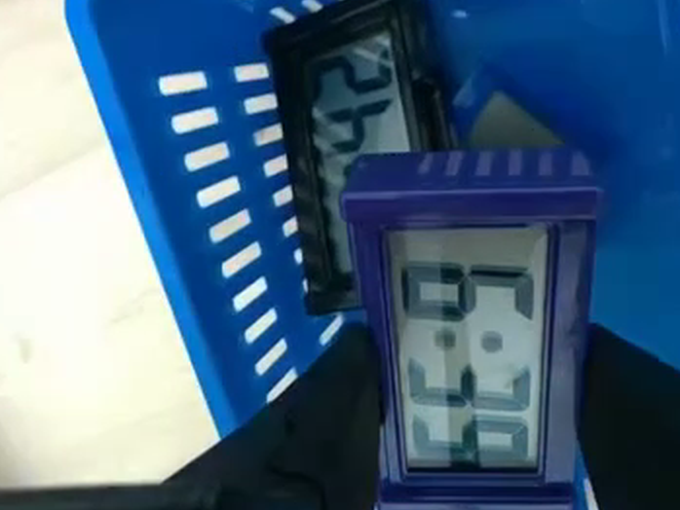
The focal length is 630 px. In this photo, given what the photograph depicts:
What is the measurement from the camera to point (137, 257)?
0.185m

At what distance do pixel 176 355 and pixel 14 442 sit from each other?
0.071 metres

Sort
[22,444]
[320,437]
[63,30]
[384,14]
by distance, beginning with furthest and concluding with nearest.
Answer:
1. [22,444]
2. [63,30]
3. [384,14]
4. [320,437]

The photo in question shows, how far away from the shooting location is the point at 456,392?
0.099 meters

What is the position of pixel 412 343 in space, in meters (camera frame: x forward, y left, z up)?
(0.097, -0.011, -0.014)

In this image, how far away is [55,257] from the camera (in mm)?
191

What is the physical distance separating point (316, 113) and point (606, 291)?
0.275 feet

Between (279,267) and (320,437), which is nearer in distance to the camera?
(320,437)

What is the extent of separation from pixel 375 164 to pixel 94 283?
12.6 centimetres

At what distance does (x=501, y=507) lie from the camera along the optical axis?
3.98 inches

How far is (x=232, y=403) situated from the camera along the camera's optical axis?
0.124 m

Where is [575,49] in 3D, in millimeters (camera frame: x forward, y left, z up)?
(134, -52, 46)

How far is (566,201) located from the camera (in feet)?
0.258

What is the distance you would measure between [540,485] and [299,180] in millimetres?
75

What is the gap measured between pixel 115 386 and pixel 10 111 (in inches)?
3.33

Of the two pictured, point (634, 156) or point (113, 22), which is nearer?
point (113, 22)

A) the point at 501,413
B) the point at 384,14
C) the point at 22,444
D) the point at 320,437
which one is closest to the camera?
the point at 320,437

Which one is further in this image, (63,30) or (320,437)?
(63,30)

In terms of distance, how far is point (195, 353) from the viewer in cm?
12.0

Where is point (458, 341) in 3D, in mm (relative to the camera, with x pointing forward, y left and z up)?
(95, -18, -13)

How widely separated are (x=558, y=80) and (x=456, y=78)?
23 millimetres

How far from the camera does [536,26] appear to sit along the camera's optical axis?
135mm

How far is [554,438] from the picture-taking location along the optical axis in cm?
9.7
